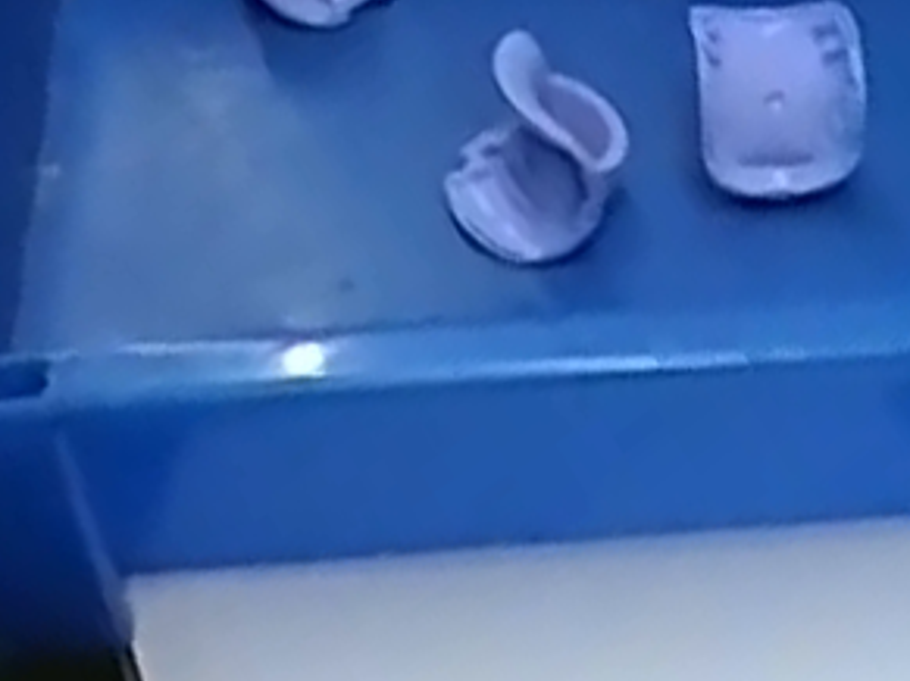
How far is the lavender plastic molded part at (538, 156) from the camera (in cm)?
39.0
